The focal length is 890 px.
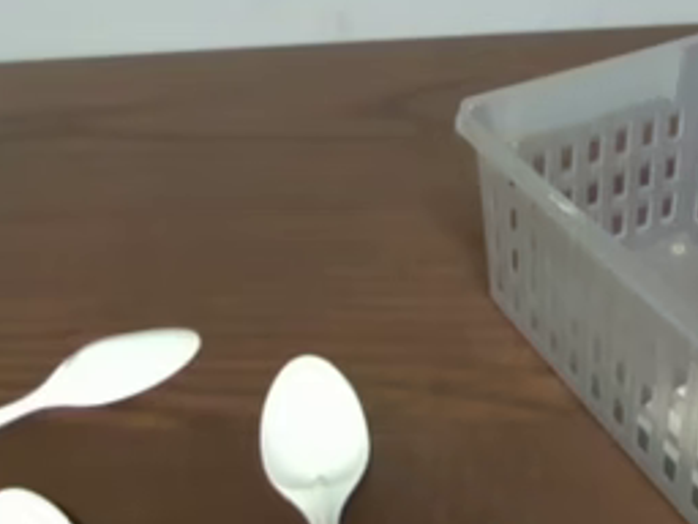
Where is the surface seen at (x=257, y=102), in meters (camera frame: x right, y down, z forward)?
(-0.056, -0.099, 0.550)

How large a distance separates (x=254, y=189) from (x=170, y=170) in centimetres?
5.6

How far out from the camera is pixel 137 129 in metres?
0.534

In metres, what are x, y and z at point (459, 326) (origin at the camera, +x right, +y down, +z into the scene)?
(0.046, 0.026, 0.368)

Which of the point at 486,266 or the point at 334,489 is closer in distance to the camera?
the point at 334,489

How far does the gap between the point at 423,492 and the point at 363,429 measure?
31 mm

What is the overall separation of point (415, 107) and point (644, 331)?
11.57 inches

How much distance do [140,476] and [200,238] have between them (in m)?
0.145

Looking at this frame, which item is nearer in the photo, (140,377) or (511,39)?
(140,377)

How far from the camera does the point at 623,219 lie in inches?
15.36

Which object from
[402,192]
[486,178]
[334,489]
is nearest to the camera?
[334,489]

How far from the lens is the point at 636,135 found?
0.362 m

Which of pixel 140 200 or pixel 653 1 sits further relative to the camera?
pixel 653 1

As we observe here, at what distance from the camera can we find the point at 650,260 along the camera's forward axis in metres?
0.391

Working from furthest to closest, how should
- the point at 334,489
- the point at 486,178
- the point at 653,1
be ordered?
the point at 653,1 > the point at 486,178 > the point at 334,489

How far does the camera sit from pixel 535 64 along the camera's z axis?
558 millimetres

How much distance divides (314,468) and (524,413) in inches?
3.16

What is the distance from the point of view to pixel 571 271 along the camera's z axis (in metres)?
0.287

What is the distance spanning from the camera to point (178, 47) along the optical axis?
24.35 inches

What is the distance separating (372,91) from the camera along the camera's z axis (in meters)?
0.547

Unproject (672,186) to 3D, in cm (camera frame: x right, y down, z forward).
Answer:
(14.2, -3.3, 38.3)

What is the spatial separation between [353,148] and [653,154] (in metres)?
0.176

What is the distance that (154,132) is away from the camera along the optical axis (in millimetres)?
529
